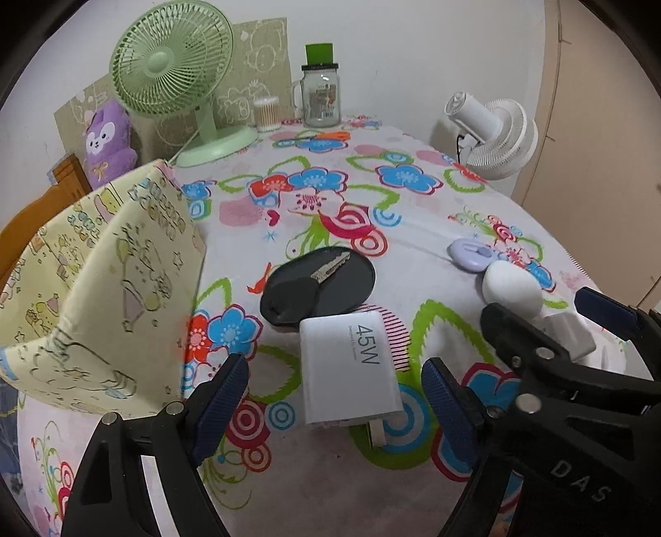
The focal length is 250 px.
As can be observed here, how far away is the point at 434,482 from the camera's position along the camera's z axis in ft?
0.313

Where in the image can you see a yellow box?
[103,289]

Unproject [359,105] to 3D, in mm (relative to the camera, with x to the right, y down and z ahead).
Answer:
(69, -480, 540)

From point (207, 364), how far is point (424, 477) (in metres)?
0.144

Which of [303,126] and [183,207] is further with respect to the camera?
[303,126]

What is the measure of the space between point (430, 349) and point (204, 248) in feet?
0.657

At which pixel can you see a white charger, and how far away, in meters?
(351, 368), 0.116 meters

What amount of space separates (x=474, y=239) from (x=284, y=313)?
0.183 m

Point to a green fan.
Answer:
(174,70)

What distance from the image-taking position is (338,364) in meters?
0.117

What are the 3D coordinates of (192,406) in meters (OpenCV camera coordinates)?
(-0.048, 0.041, 0.071)

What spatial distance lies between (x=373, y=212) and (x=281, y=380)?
0.171 meters

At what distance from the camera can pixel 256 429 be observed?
4.70 inches

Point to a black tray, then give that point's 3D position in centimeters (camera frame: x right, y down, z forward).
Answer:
(318, 289), at (-0.9, 0.1, 15.3)

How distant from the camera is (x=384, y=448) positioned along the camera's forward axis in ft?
0.364

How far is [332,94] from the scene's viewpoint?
0.381 m

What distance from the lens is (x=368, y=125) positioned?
43.9 cm

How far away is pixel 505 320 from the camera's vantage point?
0.088 meters

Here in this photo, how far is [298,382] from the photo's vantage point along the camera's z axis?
13.7 cm

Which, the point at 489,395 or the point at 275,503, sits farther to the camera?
the point at 489,395

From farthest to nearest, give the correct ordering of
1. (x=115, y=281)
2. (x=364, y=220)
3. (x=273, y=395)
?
(x=364, y=220)
(x=273, y=395)
(x=115, y=281)
